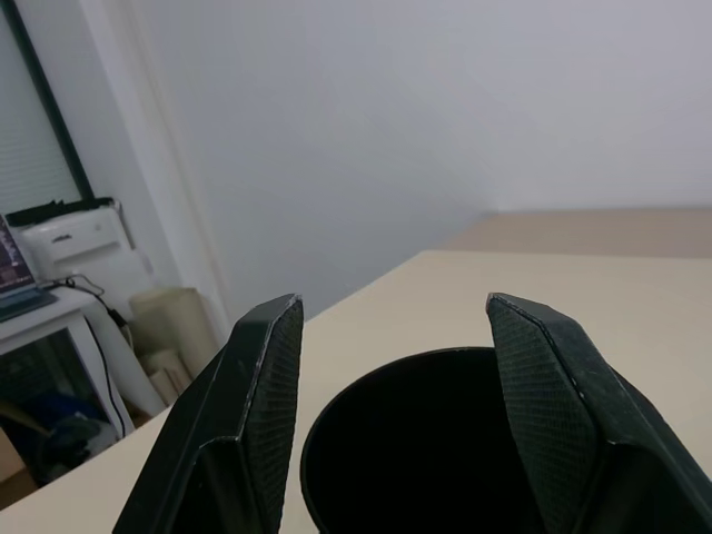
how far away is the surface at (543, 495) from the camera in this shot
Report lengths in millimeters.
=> 74 mm.
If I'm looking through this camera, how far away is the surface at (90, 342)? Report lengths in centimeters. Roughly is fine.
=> 110 cm.
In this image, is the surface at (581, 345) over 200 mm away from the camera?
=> No.
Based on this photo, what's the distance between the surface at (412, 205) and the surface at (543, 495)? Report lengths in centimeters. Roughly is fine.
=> 79 cm.
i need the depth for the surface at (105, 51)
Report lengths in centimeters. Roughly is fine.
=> 117 cm.
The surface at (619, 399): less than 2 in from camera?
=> No.
